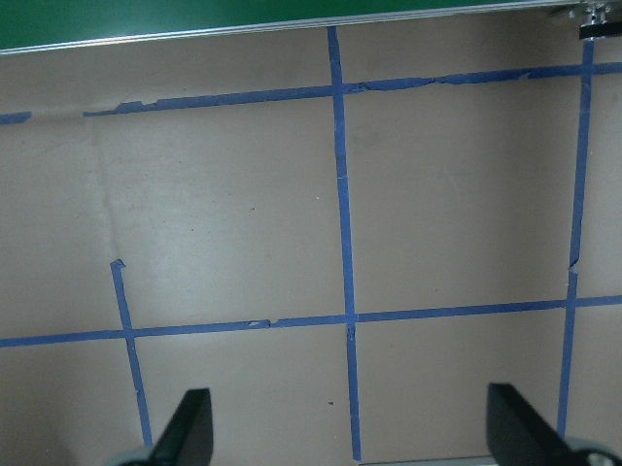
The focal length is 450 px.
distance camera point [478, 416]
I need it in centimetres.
52.8 cm.

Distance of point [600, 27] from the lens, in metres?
0.380 m.

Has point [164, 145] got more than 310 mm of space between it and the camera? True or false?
True.

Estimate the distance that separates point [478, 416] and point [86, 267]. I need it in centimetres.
47.6 cm.

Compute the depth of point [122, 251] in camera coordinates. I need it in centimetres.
47.8 cm.

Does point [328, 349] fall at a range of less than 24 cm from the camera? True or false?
False.

